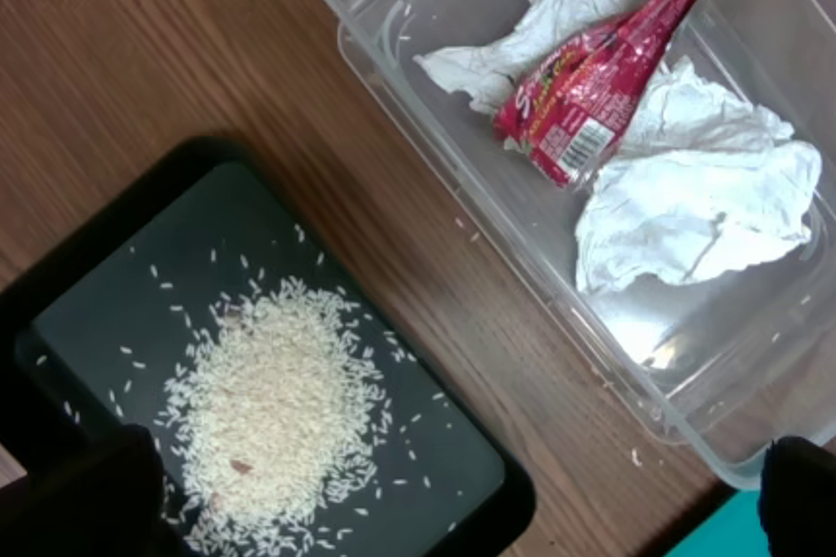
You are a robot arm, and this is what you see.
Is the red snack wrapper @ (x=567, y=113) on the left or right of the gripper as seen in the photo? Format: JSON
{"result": "right"}
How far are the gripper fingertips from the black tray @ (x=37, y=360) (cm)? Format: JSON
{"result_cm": 34.3}
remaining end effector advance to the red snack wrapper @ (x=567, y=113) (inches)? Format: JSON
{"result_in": 10.6}
